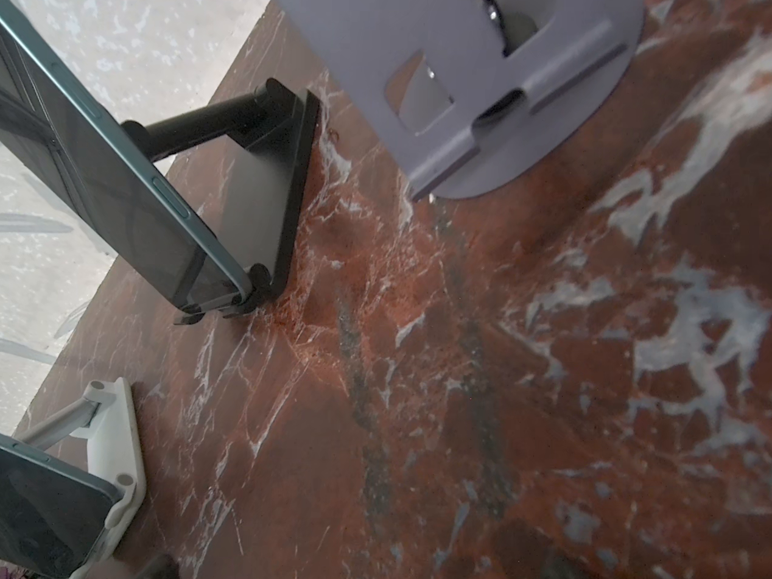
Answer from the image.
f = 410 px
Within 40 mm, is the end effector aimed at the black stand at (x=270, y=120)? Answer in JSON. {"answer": false}
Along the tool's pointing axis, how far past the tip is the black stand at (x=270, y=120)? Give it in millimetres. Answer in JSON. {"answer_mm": 202}
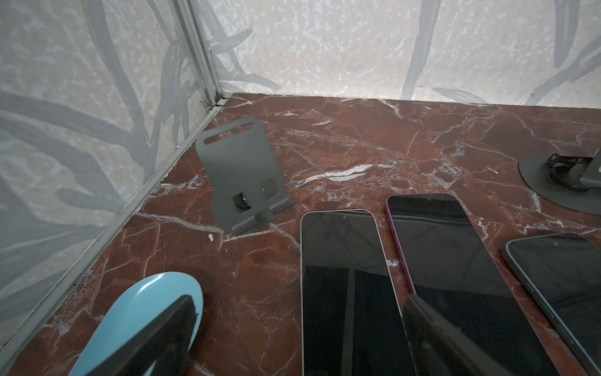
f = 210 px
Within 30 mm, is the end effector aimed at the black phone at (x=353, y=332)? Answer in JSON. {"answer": false}
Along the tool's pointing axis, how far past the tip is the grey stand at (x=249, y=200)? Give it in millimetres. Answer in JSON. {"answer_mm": 102}
